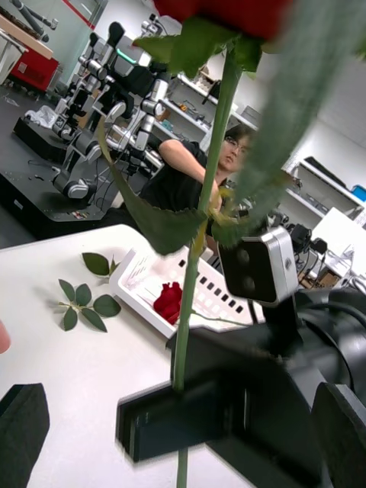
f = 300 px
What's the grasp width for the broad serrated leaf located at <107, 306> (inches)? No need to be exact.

2 in

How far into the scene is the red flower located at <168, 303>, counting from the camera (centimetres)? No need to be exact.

63 cm

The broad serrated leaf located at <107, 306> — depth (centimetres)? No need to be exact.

58 cm

